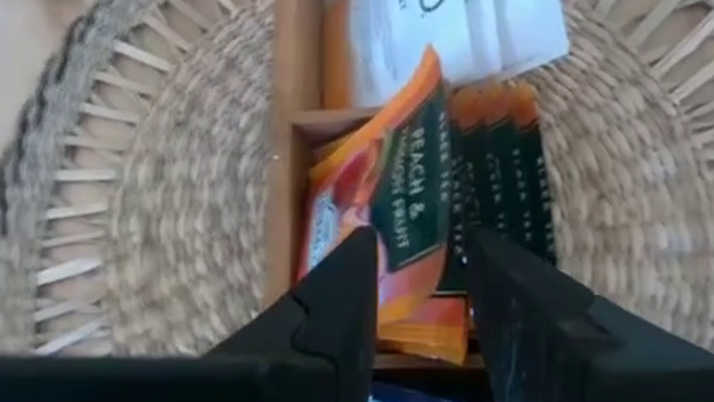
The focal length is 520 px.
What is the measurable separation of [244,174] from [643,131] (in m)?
0.165

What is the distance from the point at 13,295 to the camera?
0.783 feet

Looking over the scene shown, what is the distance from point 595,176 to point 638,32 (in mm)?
64

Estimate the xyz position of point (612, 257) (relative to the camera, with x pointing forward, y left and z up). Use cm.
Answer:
(19.4, -9.6, -2.1)

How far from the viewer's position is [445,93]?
136 mm

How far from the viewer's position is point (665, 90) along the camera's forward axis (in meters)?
0.200

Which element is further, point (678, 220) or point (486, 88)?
point (678, 220)

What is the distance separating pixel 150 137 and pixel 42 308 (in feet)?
0.293

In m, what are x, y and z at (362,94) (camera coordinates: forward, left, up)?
(0.183, -0.002, 0.038)

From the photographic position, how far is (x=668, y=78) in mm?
201

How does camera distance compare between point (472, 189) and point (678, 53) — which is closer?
point (472, 189)

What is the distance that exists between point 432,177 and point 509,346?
54 millimetres

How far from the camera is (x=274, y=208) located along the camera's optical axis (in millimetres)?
171

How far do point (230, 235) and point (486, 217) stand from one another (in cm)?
12.9

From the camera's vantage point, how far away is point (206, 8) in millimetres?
250

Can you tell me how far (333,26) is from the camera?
0.198 meters

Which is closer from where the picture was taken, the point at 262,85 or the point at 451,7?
the point at 451,7

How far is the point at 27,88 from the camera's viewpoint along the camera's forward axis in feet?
0.864

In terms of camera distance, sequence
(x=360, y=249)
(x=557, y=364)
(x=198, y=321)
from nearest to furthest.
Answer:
(x=557, y=364)
(x=360, y=249)
(x=198, y=321)

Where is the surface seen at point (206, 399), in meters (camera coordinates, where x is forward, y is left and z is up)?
(0.036, 0.010, -0.013)

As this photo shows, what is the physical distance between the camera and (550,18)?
0.472 ft

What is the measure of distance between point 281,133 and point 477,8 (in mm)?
74

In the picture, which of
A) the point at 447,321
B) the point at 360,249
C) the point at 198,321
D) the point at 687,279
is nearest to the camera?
the point at 360,249
